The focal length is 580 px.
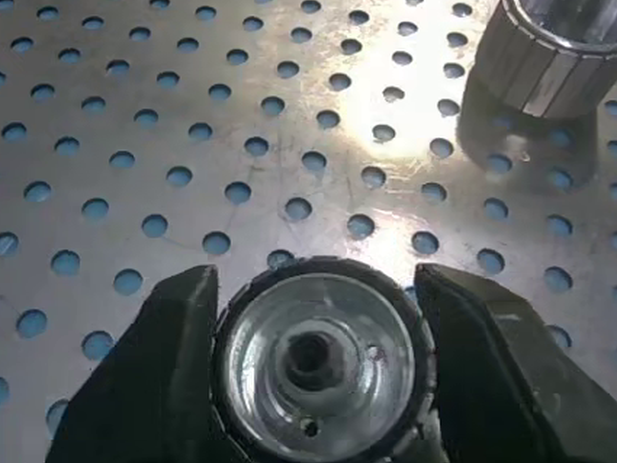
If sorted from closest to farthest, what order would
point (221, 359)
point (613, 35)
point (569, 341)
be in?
point (221, 359) → point (569, 341) → point (613, 35)

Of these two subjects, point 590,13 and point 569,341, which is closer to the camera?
point 569,341

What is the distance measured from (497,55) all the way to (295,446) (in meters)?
0.116

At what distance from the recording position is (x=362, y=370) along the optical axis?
0.327 feet

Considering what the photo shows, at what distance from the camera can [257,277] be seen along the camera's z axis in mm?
109

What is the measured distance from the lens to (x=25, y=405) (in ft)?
0.346

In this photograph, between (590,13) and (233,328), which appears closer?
(233,328)

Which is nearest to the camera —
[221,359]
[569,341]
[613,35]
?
[221,359]

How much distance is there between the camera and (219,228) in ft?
0.435

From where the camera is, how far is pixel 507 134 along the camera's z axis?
6.26 inches

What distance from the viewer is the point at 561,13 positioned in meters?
0.160

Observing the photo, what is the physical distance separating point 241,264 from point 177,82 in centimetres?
6.4

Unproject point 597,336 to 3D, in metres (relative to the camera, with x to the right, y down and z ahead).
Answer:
(0.061, 0.023, 0.127)

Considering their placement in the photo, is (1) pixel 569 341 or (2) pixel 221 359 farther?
(1) pixel 569 341

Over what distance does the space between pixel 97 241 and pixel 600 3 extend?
14.2cm

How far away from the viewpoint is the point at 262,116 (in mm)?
154

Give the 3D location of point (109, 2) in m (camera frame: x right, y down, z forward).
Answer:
(-0.063, -0.073, 0.175)

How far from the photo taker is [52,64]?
0.158 m

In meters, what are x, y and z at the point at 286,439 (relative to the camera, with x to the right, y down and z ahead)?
(-0.004, 0.035, 0.096)

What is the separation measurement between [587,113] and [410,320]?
0.098m

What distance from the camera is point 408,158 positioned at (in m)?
0.151

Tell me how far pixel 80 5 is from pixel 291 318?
5.16 inches

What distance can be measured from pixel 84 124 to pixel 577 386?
12.8 cm
